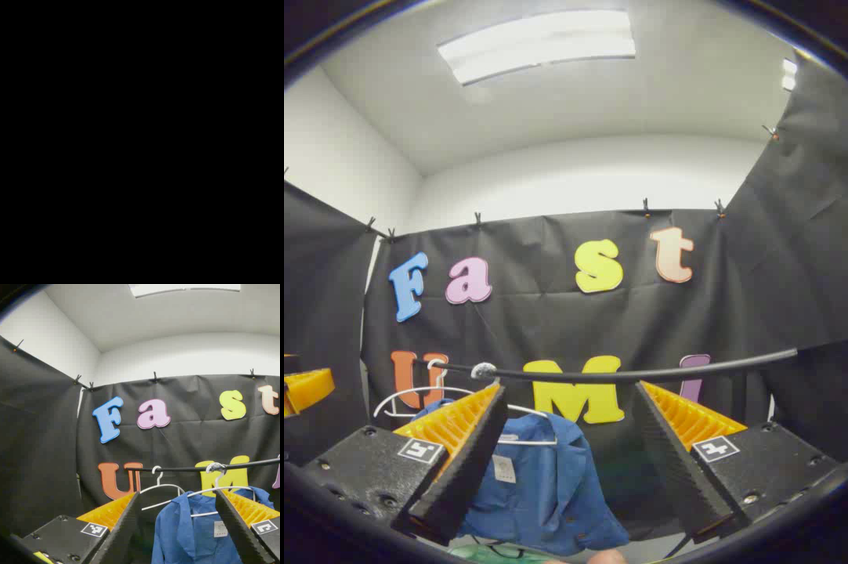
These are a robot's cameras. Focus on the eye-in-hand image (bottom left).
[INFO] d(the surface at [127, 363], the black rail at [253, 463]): 232.9cm
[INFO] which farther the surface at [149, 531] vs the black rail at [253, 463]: the surface at [149, 531]
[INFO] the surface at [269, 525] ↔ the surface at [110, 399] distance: 114.3cm
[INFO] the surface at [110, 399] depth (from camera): 110.7cm
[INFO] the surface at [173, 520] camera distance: 33.2cm
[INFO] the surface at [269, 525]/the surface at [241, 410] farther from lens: the surface at [241, 410]
